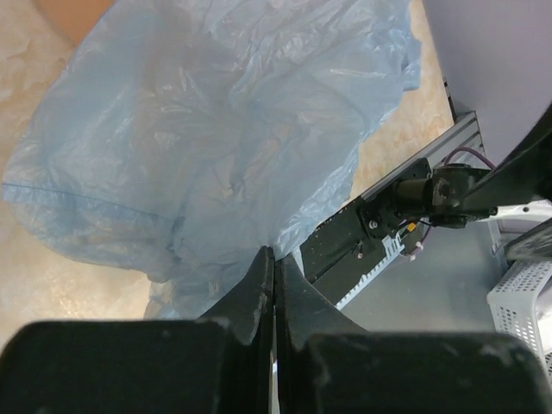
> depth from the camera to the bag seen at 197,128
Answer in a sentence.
From where the picture was taken, the bag seen at 197,128 is about 16.5 centimeters away.
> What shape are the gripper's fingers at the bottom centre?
They taper upward to a narrow point where they meet.
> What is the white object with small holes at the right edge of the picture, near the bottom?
A white perforated plastic basket
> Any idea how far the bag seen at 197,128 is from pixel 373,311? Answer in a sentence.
From the bag seen at 197,128 to pixel 373,311 it is 51.0 centimeters.
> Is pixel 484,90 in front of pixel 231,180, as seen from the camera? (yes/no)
No
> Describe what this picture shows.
A black gripper is at a thin, crumpled light blue plastic bag on a pale mottled tabletop, with another black robotic mechanism and a white basket off to the right.
